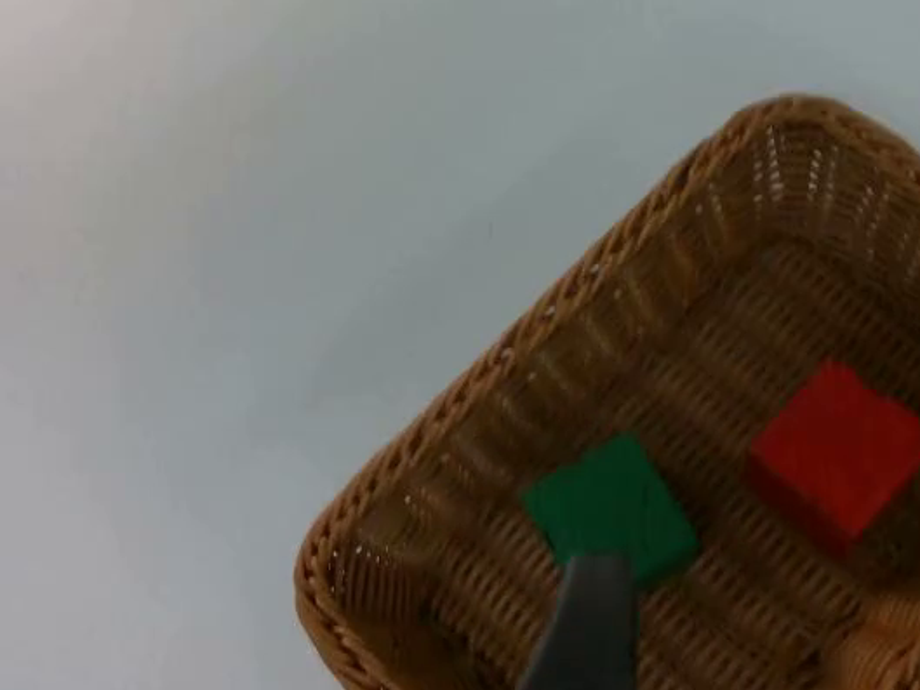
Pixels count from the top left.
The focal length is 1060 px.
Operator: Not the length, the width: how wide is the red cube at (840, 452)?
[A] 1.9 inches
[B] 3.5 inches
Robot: [A] 1.9 inches
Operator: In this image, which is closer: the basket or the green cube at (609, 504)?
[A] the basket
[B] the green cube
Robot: [B] the green cube
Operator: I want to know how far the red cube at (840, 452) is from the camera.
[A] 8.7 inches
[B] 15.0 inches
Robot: [B] 15.0 inches
